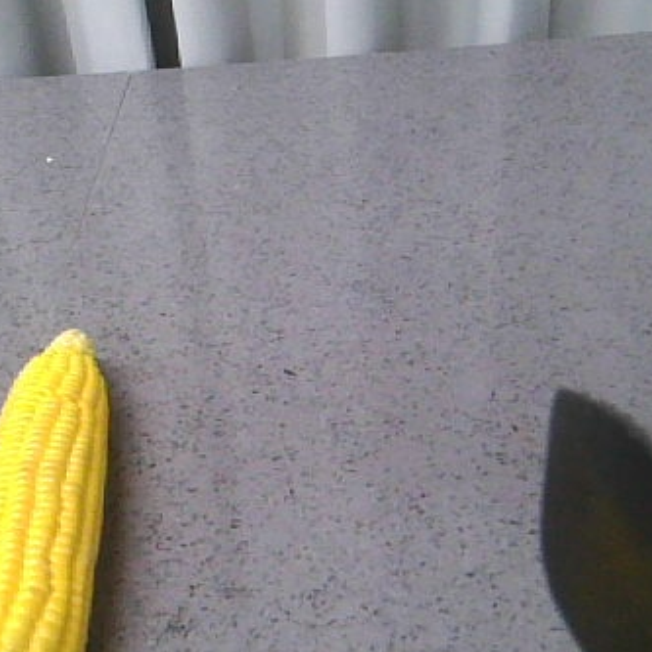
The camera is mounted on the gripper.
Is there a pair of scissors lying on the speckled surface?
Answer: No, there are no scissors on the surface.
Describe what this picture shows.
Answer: A yellow ear of corn lies at the left on a grey speckled surface, with a dark pointed shape at the lower right and pale folded material along the top.
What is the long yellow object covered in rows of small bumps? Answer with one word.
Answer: Corn
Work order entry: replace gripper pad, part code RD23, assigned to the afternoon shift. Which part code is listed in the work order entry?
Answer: Part code RD23
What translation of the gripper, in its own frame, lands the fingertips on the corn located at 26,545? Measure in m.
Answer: 0.070 m left, then 0.131 m down, then 0.160 m forward.
